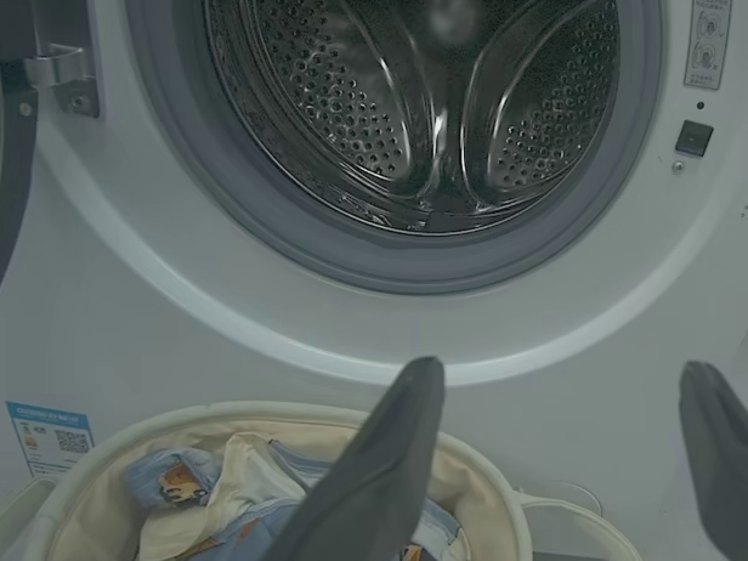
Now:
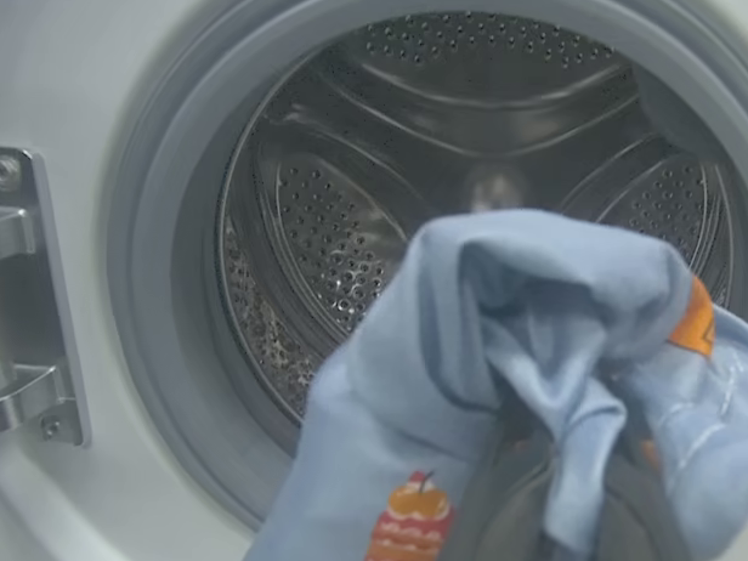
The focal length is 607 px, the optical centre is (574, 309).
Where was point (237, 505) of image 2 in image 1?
[214, 184]
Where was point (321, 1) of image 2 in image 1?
out of view
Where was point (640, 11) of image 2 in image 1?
out of view
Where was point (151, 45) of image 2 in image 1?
out of view
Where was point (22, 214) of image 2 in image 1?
out of view
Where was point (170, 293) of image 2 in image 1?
out of view
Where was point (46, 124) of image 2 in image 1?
out of view
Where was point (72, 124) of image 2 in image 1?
out of view
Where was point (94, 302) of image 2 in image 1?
out of view
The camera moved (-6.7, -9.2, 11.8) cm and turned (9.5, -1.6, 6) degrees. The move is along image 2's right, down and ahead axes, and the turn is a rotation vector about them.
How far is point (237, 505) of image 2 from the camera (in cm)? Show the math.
Same point in image 1: (214, 184)
Lens distortion: small
With the camera's turn undone = (214, 184) rotated by (-9.5, 1.6, -6) degrees = (236, 323)
Disparity in y = 323 - 505 = -182 px
Pixels from centre = 323 - 309 = 14 px
Depth = (focal length * move down - pixels from centre * move ahead) / disparity = (607 * (-9.2) - 14 * 11.8) / (-182) = (-5584.4 - 165.2) / (-182) = -5749.6 / (-182) = 31.6 cm
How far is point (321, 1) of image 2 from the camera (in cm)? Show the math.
Same point in image 1: out of view, so can't triangulate
Estimated depth ~ 22.0 cm
